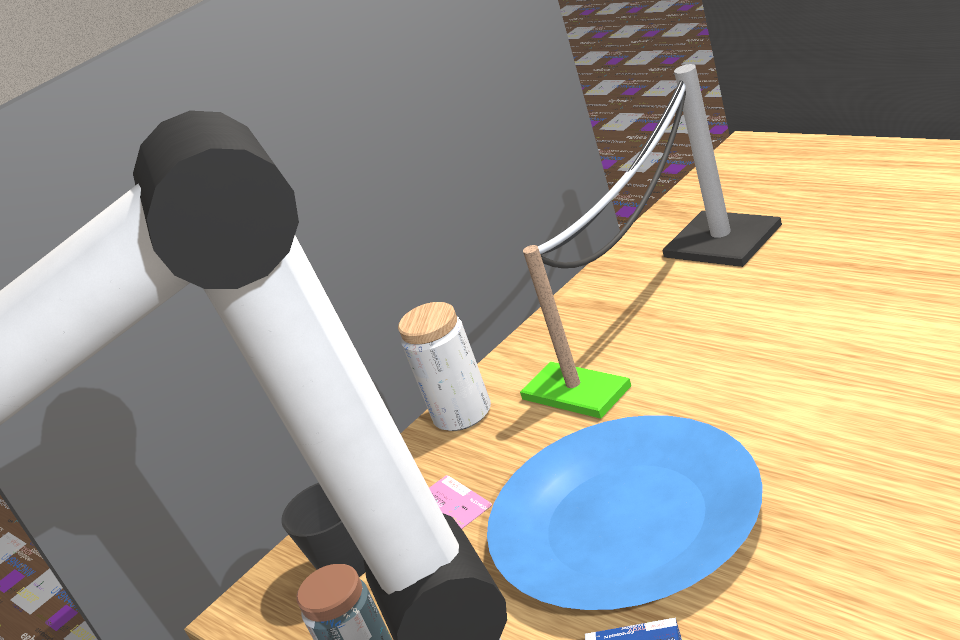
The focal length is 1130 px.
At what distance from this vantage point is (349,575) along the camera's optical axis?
981 millimetres

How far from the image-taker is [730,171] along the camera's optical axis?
1.650 metres

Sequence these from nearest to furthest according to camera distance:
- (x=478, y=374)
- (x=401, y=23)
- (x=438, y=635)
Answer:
(x=438, y=635) < (x=478, y=374) < (x=401, y=23)

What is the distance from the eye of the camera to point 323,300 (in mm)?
686

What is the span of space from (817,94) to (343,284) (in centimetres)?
73.8

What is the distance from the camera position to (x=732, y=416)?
1177 mm

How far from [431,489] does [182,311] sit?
0.442 m

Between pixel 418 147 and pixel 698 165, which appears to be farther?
pixel 418 147

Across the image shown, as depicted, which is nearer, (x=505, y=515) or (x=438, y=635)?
(x=438, y=635)

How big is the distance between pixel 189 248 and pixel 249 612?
633 millimetres

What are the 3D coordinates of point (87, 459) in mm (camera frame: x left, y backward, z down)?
(481, -1381, 171)

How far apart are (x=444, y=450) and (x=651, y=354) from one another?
10.49 inches

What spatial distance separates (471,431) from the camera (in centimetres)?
129.5

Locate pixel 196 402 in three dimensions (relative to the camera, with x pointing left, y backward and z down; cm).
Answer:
(37.3, -148.2, 10.9)

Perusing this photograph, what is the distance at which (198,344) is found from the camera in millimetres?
1471

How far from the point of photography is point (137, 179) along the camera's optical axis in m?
0.654

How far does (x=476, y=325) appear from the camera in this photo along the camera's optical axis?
6.062 feet

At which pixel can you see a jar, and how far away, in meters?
(444, 366), 1.252 meters
